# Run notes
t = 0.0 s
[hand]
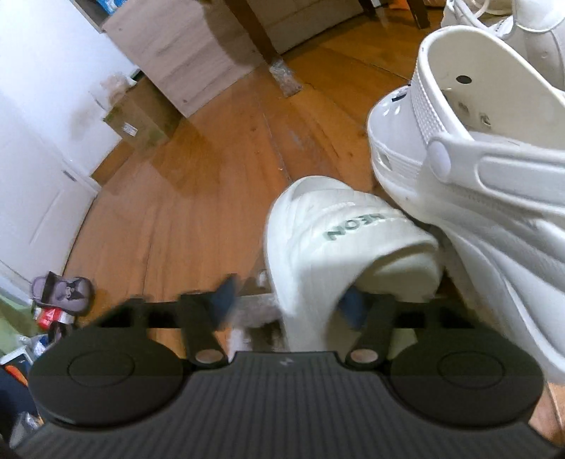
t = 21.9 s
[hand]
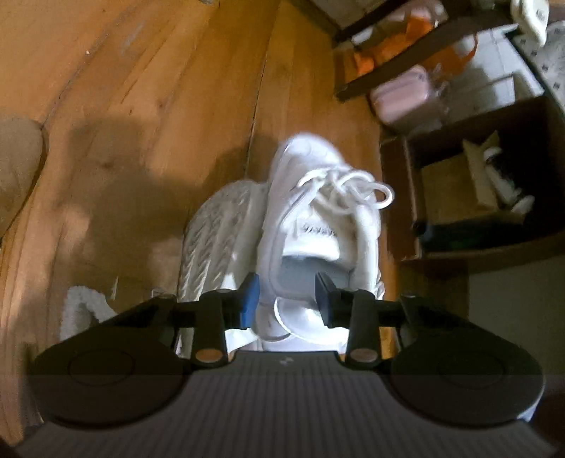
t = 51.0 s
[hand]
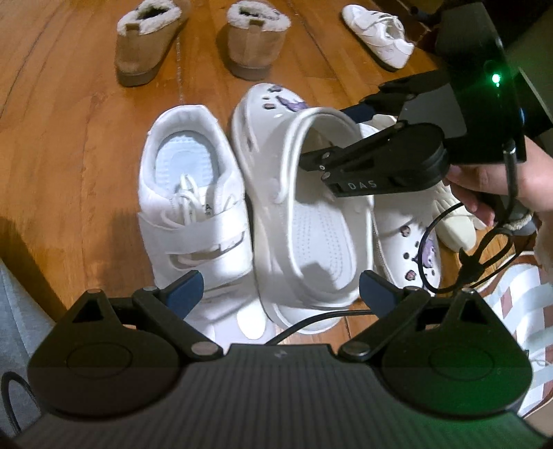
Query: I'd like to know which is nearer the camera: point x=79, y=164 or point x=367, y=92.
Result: point x=79, y=164
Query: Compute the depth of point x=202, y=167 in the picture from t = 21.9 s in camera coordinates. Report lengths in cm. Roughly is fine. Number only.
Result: 31
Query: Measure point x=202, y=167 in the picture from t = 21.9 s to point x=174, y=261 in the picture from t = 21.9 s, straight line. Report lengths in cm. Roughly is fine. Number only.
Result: 12
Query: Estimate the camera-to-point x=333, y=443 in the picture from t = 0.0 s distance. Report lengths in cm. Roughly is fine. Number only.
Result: 4
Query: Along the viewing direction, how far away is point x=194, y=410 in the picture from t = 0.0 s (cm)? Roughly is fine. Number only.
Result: 4
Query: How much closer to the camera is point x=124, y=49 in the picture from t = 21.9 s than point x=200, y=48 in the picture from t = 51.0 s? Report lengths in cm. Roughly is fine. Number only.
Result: 10
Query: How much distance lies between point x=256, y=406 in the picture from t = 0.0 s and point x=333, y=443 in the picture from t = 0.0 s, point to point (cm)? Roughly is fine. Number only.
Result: 2
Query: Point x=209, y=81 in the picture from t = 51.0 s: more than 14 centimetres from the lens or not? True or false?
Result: True
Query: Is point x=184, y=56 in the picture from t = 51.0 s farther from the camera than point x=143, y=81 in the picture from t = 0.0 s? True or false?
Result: False
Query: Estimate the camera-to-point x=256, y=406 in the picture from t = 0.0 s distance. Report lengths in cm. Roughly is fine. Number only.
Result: 4
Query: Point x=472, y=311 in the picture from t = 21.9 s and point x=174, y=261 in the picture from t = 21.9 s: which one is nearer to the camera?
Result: point x=174, y=261 in the picture from t = 21.9 s
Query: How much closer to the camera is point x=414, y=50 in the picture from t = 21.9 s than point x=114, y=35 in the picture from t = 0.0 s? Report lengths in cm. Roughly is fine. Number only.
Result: 22
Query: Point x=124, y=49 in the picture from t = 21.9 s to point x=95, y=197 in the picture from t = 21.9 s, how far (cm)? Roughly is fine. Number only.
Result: 20
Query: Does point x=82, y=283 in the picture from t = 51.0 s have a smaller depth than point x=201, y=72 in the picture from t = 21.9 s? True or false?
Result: True
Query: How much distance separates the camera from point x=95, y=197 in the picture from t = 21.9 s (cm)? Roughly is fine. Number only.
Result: 21
